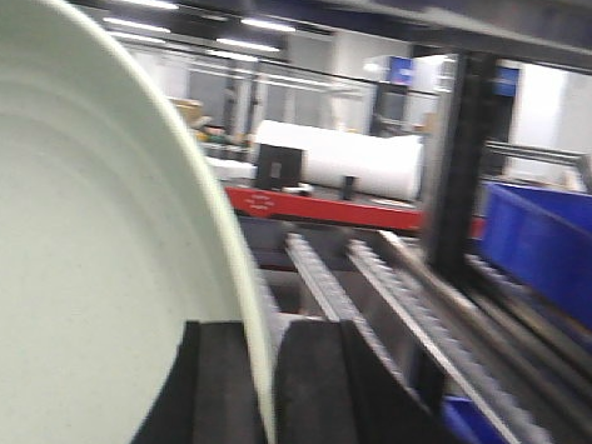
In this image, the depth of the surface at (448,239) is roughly 115.9 cm.
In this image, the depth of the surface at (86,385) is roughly 15.0 cm.
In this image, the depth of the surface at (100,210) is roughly 15.0 cm.
